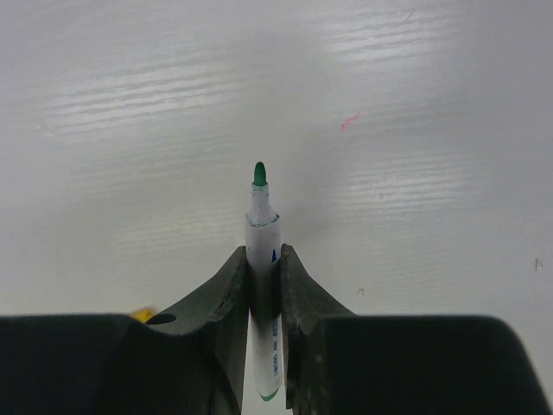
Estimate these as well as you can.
Input: Quick sanity check: the point at (181, 12) more than 4.1 in out from the camera? Return a boolean.
Output: true
Input: How far is the point at (503, 208) from where the picture was taken? I need it in inches.
Output: 6.8 in
Input: Is there a white pen in this image? Return a boolean.
Output: true
